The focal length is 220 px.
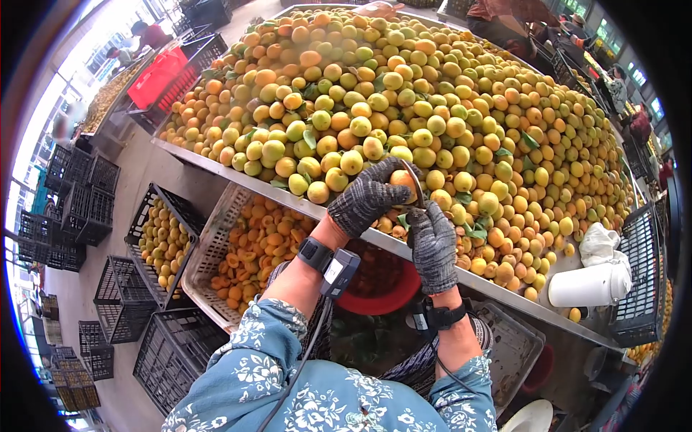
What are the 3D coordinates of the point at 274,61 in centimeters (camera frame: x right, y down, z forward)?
(-19.9, -47.7, 47.4)

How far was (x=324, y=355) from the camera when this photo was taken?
420 mm

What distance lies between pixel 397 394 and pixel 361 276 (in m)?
0.476

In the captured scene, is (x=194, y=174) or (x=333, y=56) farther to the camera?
(x=194, y=174)

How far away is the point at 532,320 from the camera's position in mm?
455

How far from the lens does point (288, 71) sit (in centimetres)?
44.9

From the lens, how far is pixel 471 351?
26.2 cm

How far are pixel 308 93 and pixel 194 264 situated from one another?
624 mm

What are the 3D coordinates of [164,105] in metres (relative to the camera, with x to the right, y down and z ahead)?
(-0.692, -0.478, 0.532)

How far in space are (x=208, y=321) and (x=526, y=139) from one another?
4.278ft

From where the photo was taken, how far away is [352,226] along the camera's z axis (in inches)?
12.29

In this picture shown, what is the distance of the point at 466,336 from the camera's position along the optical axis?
26.9cm

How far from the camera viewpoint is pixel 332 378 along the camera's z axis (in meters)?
0.273

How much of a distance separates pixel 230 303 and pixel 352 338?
0.458 metres

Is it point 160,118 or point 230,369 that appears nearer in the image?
point 230,369

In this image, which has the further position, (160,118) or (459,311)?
(160,118)

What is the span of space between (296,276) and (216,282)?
58.1 centimetres

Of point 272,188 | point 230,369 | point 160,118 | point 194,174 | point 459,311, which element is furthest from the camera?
point 194,174

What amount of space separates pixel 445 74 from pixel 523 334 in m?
0.816

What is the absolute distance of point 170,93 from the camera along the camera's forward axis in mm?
532

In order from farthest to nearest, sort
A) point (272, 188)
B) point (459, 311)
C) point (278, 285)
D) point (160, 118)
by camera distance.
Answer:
point (160, 118)
point (272, 188)
point (278, 285)
point (459, 311)

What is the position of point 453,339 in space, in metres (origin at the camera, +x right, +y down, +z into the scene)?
(0.164, 0.166, 0.274)

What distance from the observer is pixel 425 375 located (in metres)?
0.342
